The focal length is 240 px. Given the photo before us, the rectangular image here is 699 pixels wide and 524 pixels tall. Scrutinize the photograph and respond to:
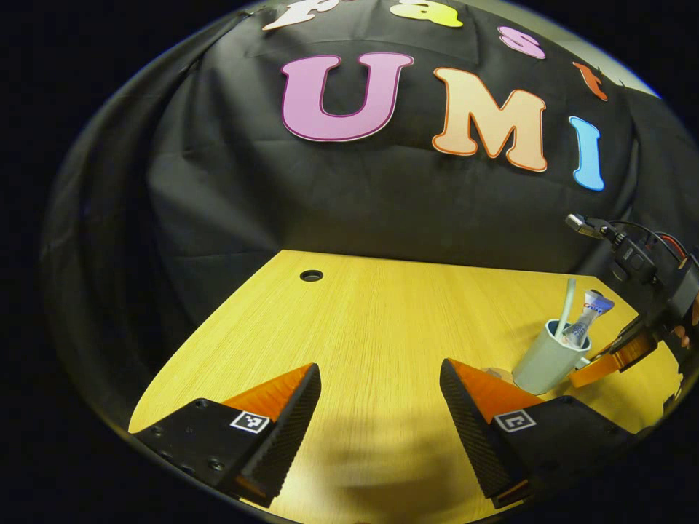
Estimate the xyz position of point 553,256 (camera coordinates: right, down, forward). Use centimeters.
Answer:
(62.5, -2.4, 52.1)

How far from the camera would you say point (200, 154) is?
45.3cm

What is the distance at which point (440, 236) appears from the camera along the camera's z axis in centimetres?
55.0

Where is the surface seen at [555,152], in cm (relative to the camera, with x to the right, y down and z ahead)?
(55.1, -36.0, 38.5)

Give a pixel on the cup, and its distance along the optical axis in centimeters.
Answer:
(546, 357), 17.6 centimeters

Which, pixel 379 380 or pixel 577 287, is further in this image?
pixel 577 287

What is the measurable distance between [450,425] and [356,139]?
59.2 centimetres

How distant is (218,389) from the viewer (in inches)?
8.70

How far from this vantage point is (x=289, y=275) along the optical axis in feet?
1.651

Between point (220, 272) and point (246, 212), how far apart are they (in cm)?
21.8

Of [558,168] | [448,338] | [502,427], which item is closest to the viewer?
[502,427]

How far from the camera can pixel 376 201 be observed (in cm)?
52.3

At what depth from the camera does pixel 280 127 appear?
438 millimetres

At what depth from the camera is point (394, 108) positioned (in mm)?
403

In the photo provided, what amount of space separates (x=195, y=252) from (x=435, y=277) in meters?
0.655

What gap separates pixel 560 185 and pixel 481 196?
280 mm

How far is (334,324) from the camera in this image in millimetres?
364

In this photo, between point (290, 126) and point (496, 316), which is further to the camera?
point (290, 126)
